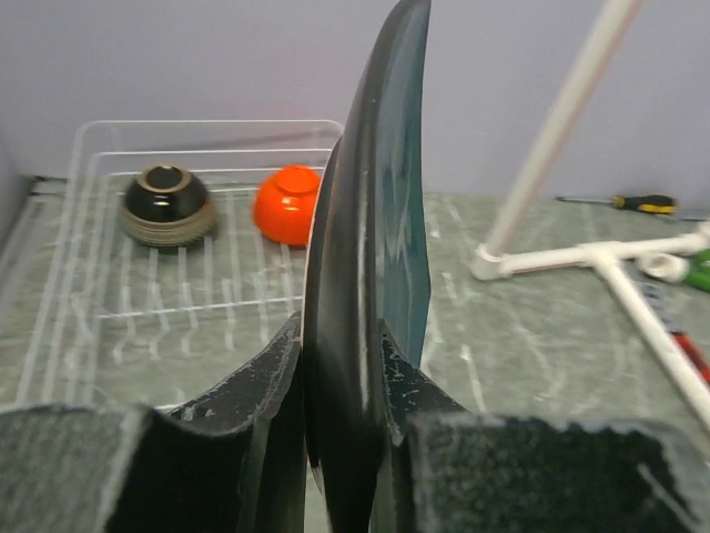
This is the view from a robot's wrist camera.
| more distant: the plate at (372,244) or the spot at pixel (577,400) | The spot at pixel (577,400) |
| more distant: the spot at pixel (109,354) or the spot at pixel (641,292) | The spot at pixel (641,292) |
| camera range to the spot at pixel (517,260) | 25 in |
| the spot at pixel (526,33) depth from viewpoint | 22 in |
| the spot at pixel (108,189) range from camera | 25 in |
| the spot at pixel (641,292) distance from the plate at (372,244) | 26 in |
